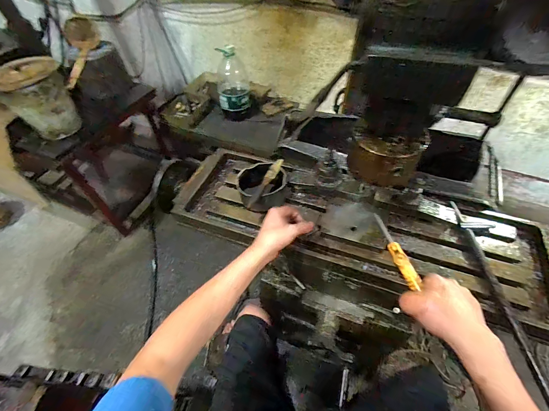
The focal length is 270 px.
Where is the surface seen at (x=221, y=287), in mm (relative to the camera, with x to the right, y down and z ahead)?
(-79, 122, 401)

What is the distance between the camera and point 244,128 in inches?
62.29

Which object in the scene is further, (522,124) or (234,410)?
(522,124)

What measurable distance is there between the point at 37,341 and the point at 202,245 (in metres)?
0.88

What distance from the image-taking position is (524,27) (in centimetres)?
24.9

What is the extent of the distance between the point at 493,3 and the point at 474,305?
34.4 cm

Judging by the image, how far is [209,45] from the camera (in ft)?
5.72

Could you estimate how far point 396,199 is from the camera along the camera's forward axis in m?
0.57

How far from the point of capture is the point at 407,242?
0.56m

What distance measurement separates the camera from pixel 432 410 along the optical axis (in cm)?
55.6

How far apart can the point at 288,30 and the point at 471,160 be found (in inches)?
49.81

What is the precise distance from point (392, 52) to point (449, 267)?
1.384 feet

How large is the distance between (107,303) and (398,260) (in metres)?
1.57

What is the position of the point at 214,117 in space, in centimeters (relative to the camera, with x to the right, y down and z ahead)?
(-35.5, -51.8, 159.0)

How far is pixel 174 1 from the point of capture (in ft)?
5.27

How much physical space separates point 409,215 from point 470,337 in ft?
0.99

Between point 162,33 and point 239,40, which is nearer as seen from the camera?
point 239,40

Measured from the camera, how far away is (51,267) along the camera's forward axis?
1496 millimetres

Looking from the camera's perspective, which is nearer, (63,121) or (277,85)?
(63,121)

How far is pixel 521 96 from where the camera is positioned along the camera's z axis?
1316 mm

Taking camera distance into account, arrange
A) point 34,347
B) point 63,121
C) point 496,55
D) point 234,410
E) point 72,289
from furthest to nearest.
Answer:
point 72,289
point 34,347
point 63,121
point 234,410
point 496,55

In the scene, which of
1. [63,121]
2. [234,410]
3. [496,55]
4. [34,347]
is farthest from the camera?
[34,347]

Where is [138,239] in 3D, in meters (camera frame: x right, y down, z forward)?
(-0.848, 0.209, 1.678)
